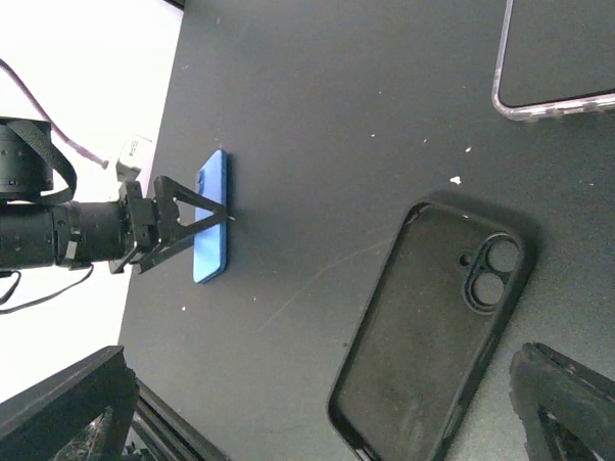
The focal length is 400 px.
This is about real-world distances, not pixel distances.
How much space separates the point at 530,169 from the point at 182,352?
0.408m

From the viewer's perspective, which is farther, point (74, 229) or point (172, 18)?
point (172, 18)

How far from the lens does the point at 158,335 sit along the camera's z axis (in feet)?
1.738

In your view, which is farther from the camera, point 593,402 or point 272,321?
point 272,321

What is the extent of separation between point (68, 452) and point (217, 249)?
34.7cm

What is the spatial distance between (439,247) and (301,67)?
0.238m

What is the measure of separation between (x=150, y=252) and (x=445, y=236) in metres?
0.269

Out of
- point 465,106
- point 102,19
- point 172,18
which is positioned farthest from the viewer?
point 172,18

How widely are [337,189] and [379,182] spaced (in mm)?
42

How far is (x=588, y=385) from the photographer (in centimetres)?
6.9

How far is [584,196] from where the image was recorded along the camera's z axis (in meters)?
0.172

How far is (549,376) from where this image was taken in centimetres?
7.9

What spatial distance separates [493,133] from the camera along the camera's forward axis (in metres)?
0.211

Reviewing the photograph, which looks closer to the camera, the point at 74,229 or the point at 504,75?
the point at 504,75

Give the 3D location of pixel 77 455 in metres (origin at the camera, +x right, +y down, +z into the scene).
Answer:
(-0.046, 0.045, 0.080)

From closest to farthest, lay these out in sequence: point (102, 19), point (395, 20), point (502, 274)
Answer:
point (502, 274) < point (395, 20) < point (102, 19)

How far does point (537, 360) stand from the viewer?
0.273ft

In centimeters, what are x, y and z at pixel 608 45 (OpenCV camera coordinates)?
(13.4, -8.2, 17.4)

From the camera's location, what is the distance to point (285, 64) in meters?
0.402

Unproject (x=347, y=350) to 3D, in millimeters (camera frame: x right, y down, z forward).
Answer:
(26, 76, 255)

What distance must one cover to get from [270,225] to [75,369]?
0.291 meters

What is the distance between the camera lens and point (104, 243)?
14.10 inches

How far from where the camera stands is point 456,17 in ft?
0.804
